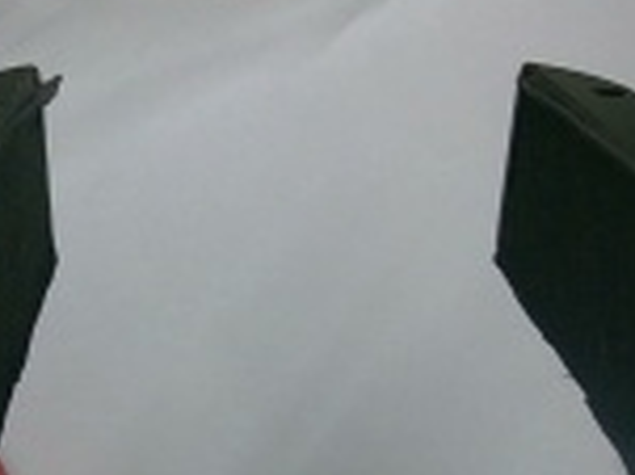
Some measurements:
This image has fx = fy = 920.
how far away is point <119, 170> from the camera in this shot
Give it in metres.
Approx. 0.195 m
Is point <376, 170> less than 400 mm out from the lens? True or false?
True
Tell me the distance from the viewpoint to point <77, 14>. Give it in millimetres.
Approx. 216 mm
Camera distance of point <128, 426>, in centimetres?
Approx. 16.5 cm
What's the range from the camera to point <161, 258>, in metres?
Approx. 0.185 m
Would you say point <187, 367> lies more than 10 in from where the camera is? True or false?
False
